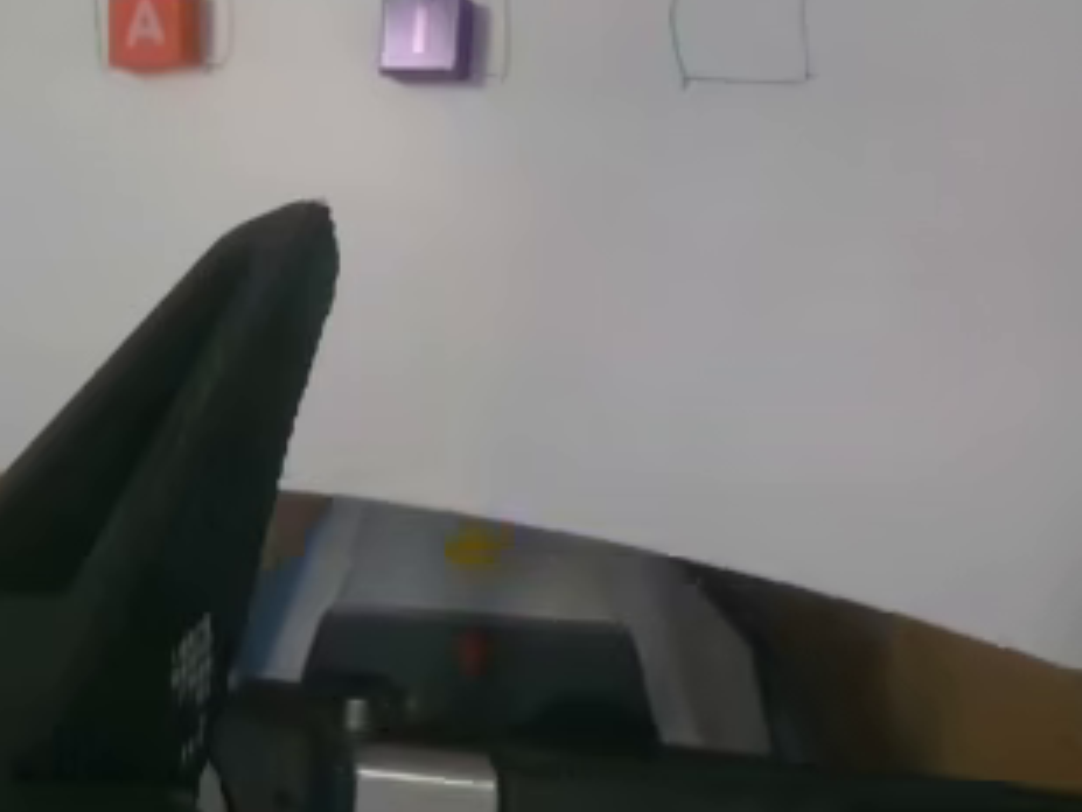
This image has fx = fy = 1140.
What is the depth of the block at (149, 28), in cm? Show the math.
True span ≈ 3.4 cm
Edge pixels: (110, 28), (204, 28)
Span in pixels = 204 − 110 = 94 px
Distance from the camera = focal length × true span ÷ span in pixels = 1140 × 3.4 ÷ 94 = 41.2 cm
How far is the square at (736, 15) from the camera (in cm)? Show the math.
True span ≈ 4.7 cm
Edge pixels: (674, 15), (807, 15)
Span in pixels = 807 − 674 = 133 px
Distance from the camera = focal length × true span ÷ span in pixels = 1140 × 4.7 ÷ 133 = 40.3 cm
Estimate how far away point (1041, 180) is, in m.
0.383
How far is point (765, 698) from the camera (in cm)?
39.8
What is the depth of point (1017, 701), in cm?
38.1
